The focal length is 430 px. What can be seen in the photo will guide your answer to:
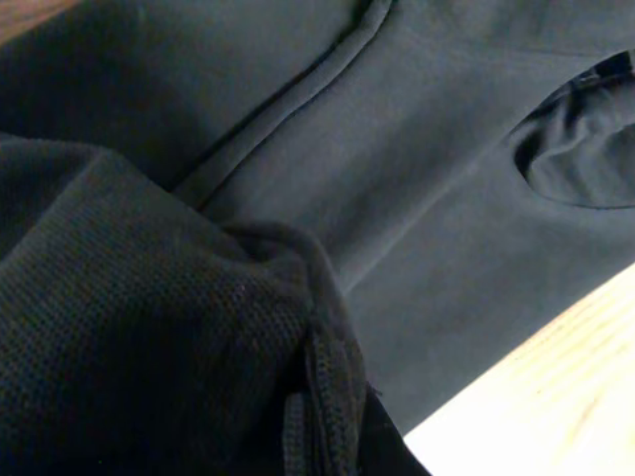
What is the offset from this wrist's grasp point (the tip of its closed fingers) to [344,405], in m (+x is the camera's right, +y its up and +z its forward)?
(0.004, 0.005, -0.022)

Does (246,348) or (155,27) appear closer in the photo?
(246,348)

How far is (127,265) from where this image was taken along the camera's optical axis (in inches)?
3.19

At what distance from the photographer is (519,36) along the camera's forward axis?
0.503 ft

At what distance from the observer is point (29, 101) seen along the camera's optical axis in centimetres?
13.5

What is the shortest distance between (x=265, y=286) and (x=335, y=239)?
72 mm

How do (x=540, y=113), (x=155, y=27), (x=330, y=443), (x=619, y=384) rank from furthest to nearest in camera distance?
(x=619, y=384) > (x=540, y=113) > (x=155, y=27) > (x=330, y=443)

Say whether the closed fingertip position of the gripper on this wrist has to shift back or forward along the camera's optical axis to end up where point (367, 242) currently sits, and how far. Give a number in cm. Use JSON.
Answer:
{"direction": "forward", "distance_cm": 6.2}

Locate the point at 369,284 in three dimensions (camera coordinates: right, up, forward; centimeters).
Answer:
(2.1, -1.9, 17.4)

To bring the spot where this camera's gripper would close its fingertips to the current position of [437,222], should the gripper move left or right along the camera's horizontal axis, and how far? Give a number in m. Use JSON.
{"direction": "right", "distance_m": 0.050}

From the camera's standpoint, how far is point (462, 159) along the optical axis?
161 millimetres

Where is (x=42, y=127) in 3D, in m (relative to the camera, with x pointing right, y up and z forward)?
(-0.088, 0.035, 0.137)

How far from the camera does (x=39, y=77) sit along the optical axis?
0.135 meters

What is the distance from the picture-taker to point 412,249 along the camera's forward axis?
17.8 cm

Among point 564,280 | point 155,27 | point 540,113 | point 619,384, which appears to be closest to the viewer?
point 155,27

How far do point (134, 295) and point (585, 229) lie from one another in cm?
20.5

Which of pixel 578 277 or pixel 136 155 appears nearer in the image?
pixel 136 155

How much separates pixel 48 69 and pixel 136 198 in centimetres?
7.1

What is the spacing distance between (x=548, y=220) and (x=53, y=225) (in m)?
0.195

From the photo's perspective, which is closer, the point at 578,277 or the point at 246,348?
the point at 246,348

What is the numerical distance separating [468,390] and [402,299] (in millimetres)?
61

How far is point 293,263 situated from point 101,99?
0.288 feet

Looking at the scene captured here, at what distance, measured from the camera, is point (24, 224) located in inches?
4.23

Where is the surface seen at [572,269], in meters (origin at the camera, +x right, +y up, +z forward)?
(0.120, -0.015, 0.200)

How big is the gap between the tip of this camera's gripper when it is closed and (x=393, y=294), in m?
0.089

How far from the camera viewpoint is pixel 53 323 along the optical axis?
0.237ft

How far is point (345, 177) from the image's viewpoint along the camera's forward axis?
15.6 cm
